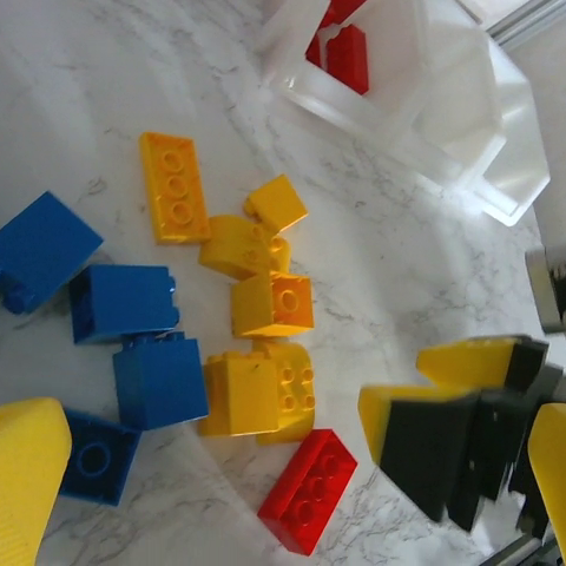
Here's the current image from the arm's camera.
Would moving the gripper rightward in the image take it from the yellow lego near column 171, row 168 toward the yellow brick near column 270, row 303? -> yes
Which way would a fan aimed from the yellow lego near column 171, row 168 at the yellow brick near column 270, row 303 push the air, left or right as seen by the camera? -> right
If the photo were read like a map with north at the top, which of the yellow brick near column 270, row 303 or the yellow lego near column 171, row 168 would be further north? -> the yellow lego
